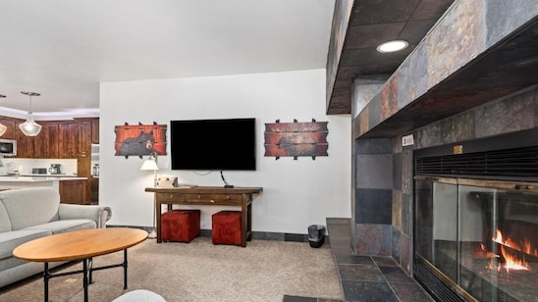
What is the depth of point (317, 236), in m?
3.570
